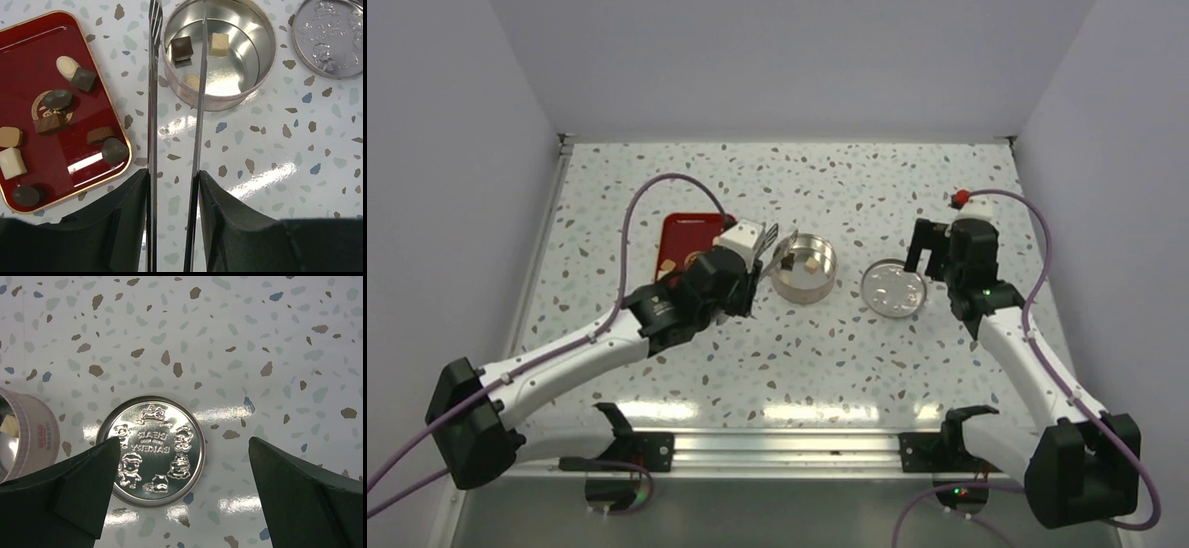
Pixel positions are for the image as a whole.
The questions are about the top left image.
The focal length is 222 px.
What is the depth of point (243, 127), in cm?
31.0
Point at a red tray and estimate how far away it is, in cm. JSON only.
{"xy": [34, 51], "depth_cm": 30.8}
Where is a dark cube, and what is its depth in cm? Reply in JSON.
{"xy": [183, 48], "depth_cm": 29.2}
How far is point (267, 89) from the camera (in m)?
0.318
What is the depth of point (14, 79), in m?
0.303
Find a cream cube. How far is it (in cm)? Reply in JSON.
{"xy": [219, 44], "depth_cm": 29.8}
